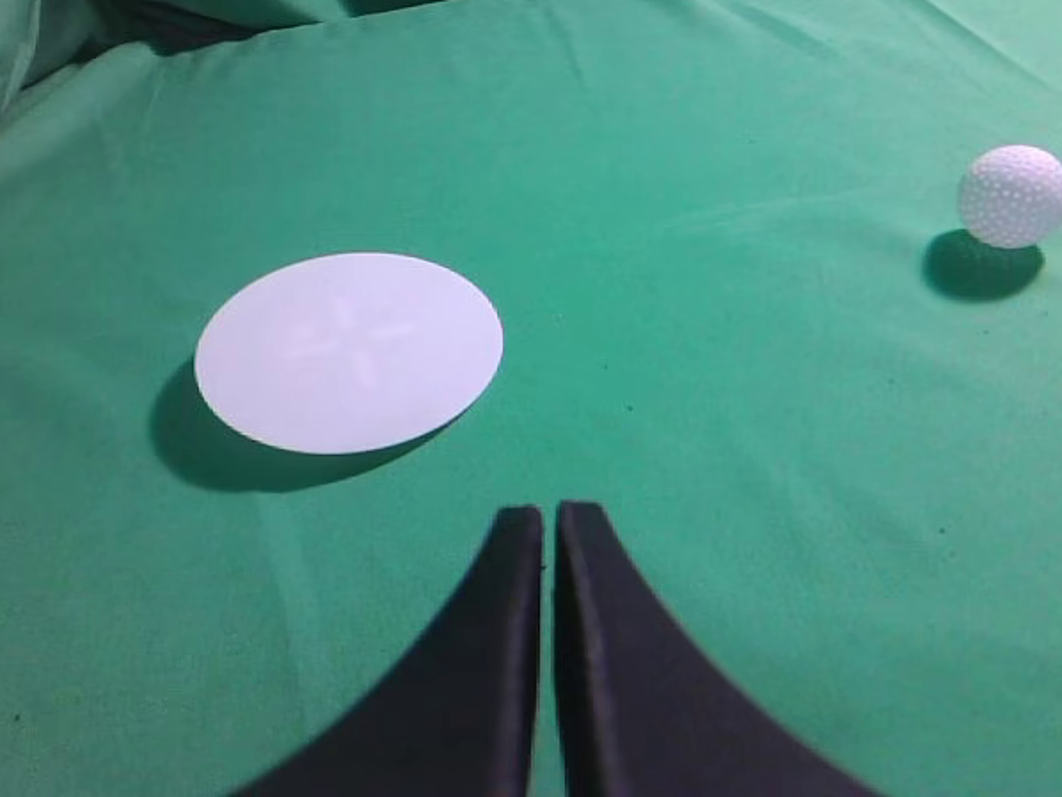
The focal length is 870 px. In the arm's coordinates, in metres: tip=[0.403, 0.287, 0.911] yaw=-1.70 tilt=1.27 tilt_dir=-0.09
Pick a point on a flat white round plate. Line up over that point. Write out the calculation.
Flat white round plate: pixel (350, 348)
Spot straight below the gripper: below the picture
Error right in the picture: about -0.092 m
Error up in the picture: about 0.195 m
Picture right, in the arm's axes = (cos(yaw), sin(yaw)) = (cos(-1.70), sin(-1.70)) = (-0.129, -0.992)
Picture up, in the arm's axes = (-sin(yaw), cos(yaw)) = (0.992, -0.129)
Move = error right * picture right + error up * picture up = -0.092 * (-0.129, -0.992) + 0.195 * (0.992, -0.129) = (0.205, 0.066) m
Goal = tip + move = (0.403, 0.287) + (0.205, 0.066) = (0.608, 0.353) m
Distance to move = sqrt(0.205^2 + 0.066^2) = 0.215 m
Lined up to begin with (within 0.02 m)? 0.215 >= 0.02, so no
